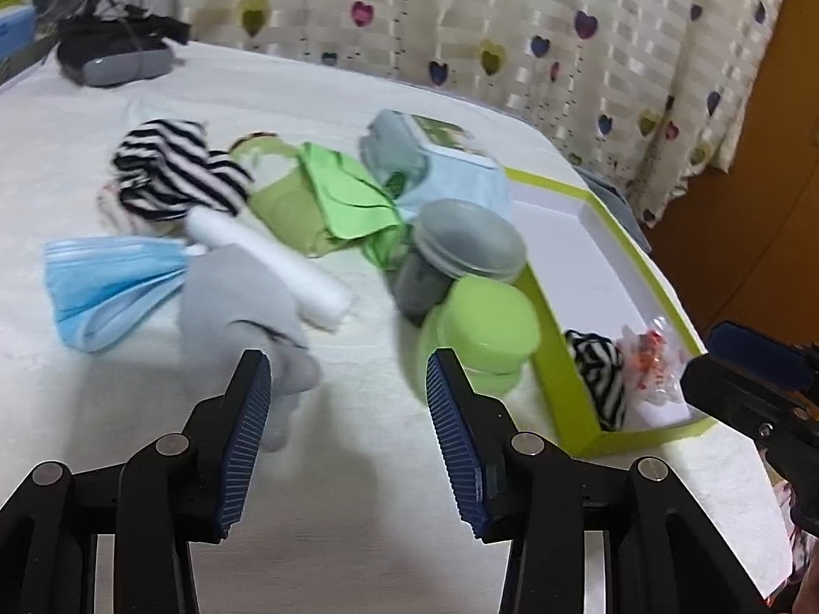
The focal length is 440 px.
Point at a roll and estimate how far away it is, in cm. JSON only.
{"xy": [325, 302], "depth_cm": 22.1}
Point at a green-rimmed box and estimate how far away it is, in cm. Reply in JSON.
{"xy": [545, 205], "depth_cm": 42.1}
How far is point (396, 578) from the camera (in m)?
0.142
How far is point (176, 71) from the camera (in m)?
0.491
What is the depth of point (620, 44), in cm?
74.8
